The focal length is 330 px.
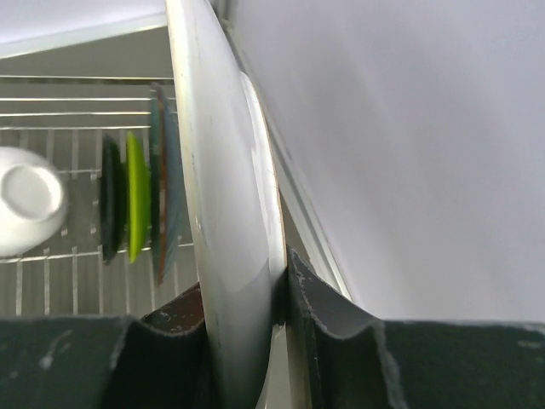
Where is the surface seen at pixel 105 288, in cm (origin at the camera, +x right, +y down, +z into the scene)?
(-21.6, 10.5, 42.8)

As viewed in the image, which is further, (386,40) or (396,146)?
(396,146)

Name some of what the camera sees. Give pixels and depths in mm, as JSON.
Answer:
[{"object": "dish rack", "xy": [68, 111], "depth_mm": 469}, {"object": "pink-rimmed plate", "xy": [223, 170], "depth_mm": 84}]

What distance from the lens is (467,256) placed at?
11.67 inches

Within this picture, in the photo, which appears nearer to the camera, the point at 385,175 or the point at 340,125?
the point at 385,175

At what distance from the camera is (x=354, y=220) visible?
17.97 inches

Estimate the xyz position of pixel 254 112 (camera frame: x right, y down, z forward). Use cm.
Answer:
(-0.6, -3.4, 11.9)

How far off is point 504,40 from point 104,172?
358 millimetres

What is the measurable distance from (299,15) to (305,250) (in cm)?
30.9

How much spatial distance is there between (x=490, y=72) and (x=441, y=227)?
143 millimetres

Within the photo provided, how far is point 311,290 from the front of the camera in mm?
94

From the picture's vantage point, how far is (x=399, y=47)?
0.280m

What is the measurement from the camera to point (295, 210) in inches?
20.42

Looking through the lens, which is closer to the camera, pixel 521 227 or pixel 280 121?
pixel 521 227

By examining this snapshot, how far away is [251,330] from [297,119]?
44.2 cm

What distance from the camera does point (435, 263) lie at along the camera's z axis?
34.0cm

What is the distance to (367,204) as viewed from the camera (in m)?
0.414

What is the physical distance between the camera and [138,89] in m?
0.496
